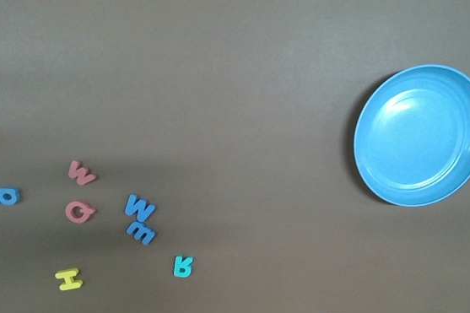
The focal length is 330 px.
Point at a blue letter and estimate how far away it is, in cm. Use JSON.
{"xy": [134, 206], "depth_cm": 47.1}
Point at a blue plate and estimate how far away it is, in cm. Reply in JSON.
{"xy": [423, 126], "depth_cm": 47.0}
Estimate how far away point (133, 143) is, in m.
0.453
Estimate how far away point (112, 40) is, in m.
0.418
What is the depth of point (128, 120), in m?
0.445
